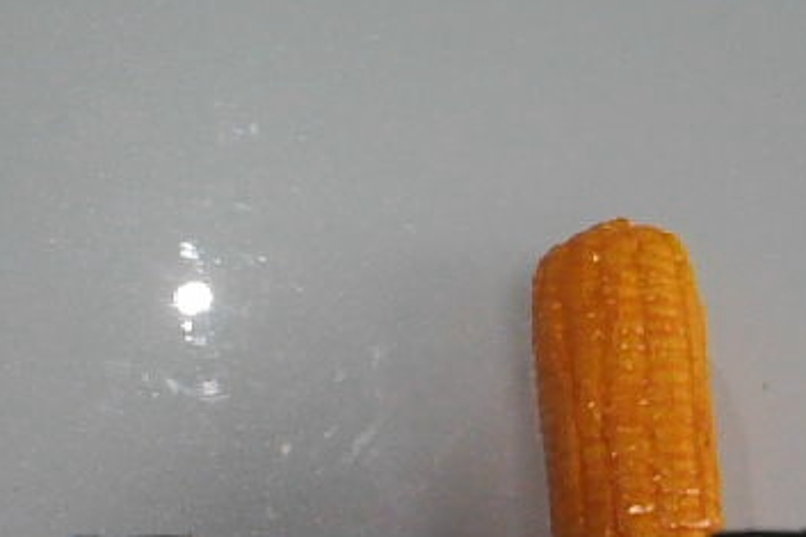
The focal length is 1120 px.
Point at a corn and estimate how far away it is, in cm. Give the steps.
Pixel: (629, 428)
Opposite edges: (550, 513), (720, 495)
Apparent size = √((720 − 550)² + (513 − 495)²) = 171 px
Actual size ≈ 4.0 cm
Depth = focal length × actual size ÷ apparent size = 1120 × 4.0 ÷ 171 = 26.2 cm
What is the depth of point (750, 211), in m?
0.341
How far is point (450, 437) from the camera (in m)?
0.312
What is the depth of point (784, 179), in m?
0.346
